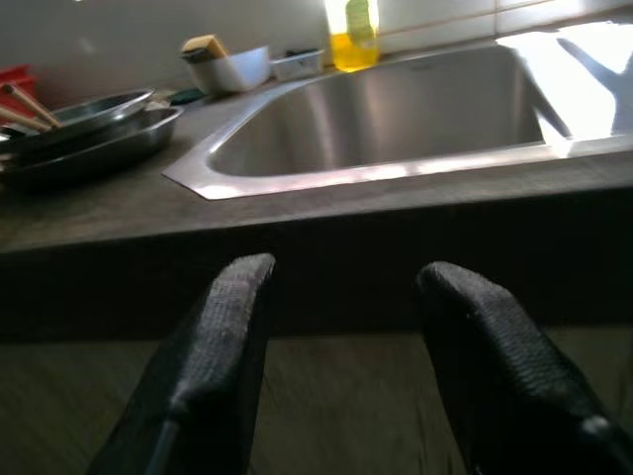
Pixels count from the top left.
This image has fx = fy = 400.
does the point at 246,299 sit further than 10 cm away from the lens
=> No.
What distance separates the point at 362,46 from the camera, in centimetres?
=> Approximately 60.0 cm.
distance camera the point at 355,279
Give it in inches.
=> Approximately 8.2 in.
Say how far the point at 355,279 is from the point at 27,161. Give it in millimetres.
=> Just about 285 mm.
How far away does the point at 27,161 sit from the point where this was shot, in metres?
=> Depth: 0.319 m.
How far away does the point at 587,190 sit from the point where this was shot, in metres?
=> The depth is 0.162 m.
